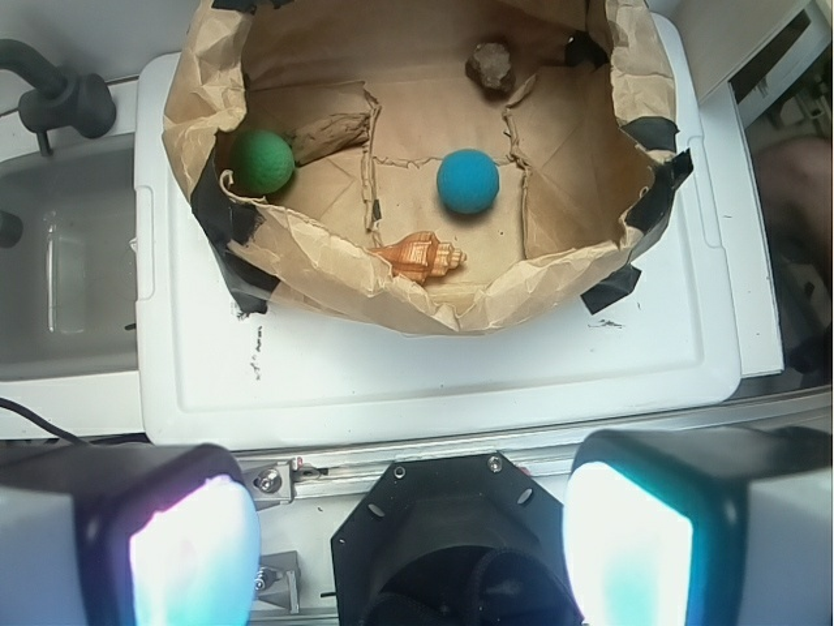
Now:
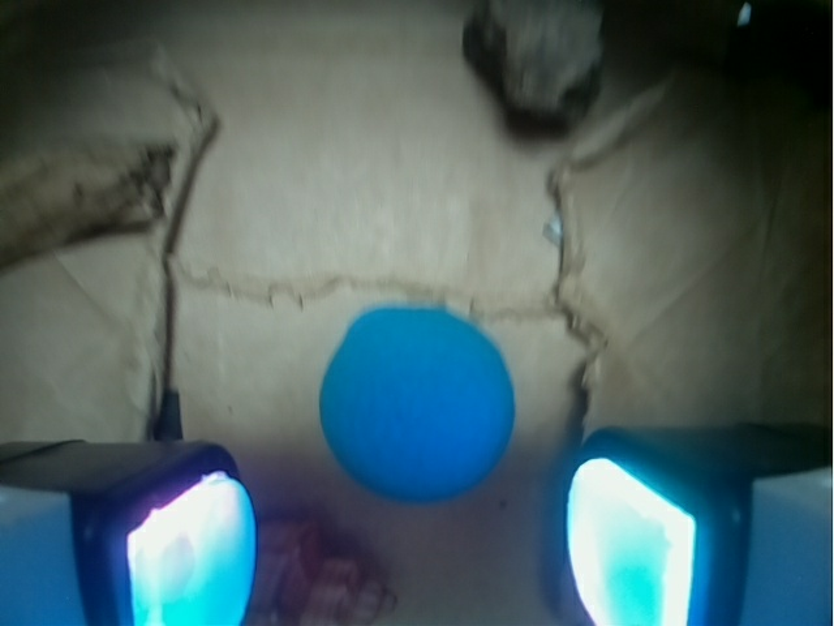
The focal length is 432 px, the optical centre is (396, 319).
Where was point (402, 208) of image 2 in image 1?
[450, 130]
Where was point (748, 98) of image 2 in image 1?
[575, 73]
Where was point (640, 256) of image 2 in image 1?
[540, 136]
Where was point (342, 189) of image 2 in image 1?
[428, 126]
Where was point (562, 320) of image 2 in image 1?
[514, 162]
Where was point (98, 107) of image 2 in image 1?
[335, 104]
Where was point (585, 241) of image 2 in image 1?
[519, 134]
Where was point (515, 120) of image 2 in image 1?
[487, 95]
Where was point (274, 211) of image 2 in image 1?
[405, 136]
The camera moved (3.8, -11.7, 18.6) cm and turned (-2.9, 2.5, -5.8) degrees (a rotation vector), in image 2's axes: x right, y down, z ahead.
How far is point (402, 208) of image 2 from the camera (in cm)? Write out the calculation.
Match in image 1: (450, 130)
Lens distortion: small
Corrected for the turn = (450, 130) rotated by (2.9, -2.5, 5.8) degrees = (452, 110)
Shift in y = 110 - 208 = -98 px
Pixels from centre = 110 - 319 = -209 px
Depth = (focal length * move down - pixels from centre * move ahead) / shift = (432 * (-11.7) - (-209) * 18.6) / (-98) = (-5054.4 - (-3887.4)) / (-98) = -1167 / (-98) = 11.9 cm
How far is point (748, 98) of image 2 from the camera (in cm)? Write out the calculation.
Match in image 1: (575, 73)
Lens distortion: too large to triangulate
Depth ≈ 10.3 cm
